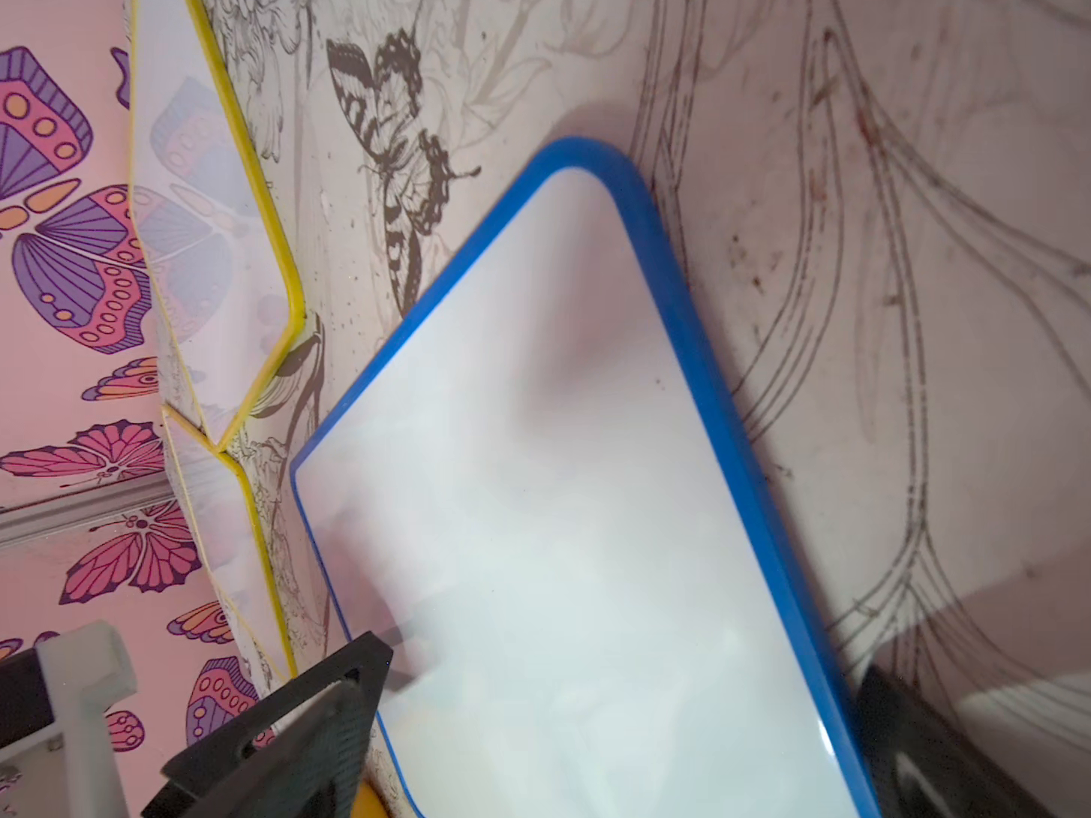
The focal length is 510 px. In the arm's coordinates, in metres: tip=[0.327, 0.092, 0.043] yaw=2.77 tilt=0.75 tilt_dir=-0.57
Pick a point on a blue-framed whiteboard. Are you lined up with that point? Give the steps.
Blue-framed whiteboard: at (542, 521)
Where the gripper would land if lowered vertically: (708, 624)
Gap right in the image ≈ -0.053 m
Gap up in the image ≈ 0.006 m
Image right, in the arm's axes = (cos(yaw), sin(yaw)) = (cos(2.77), sin(2.77)) = (-0.932, 0.363)
Image up, in the arm's axes = (-sin(yaw), cos(yaw)) = (-0.363, -0.932)
Move = gap right × image right + gap up × image up = -0.053 × (-0.932, 0.363) + 0.006 × (-0.363, -0.932) = (0.047, -0.025) m
Goal = tip + move = (0.327, 0.092) + (0.047, -0.025) = (0.374, 0.067) m
Length of the move = √(0.047² + (-0.025)²) = 0.053 m
Lined up (within 0.02 m)? 0.053 ≥ 0.02, so no
